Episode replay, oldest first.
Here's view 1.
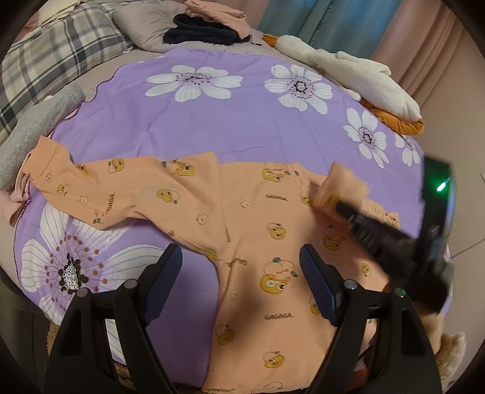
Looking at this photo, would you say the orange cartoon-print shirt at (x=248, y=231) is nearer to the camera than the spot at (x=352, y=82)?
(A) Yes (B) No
A
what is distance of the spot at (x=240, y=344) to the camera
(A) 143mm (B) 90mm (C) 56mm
A
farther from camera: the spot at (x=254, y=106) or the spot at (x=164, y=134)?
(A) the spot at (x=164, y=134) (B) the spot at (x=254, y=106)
B
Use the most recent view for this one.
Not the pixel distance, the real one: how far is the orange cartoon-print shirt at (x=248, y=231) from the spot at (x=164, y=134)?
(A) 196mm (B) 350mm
A
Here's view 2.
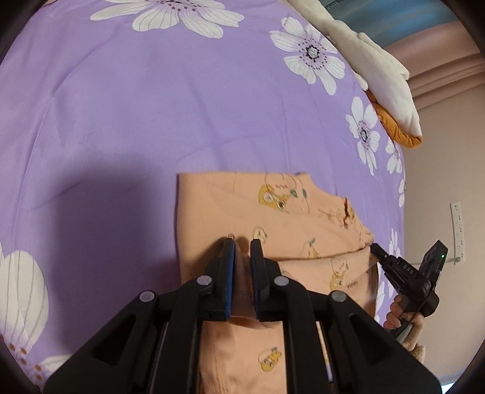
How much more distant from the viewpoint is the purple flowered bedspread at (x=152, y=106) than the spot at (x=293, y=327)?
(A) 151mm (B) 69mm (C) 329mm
B
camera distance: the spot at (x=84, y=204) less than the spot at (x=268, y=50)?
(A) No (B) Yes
B
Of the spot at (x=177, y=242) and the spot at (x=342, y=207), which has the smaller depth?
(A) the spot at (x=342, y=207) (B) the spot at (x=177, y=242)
B
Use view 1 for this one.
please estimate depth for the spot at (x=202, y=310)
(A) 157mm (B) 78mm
A
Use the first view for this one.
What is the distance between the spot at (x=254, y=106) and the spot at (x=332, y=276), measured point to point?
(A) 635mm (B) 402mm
B
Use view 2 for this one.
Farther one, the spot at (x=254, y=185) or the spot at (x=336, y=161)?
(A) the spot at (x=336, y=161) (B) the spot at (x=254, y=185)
A
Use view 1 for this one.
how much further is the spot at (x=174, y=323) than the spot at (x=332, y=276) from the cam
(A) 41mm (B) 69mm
B
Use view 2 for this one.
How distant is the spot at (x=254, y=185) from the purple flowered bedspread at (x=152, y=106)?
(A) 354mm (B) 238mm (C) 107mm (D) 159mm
C
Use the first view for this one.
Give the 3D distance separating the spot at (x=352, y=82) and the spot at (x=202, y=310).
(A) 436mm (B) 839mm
B
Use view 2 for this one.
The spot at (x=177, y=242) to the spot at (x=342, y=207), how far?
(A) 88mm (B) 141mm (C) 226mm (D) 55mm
C
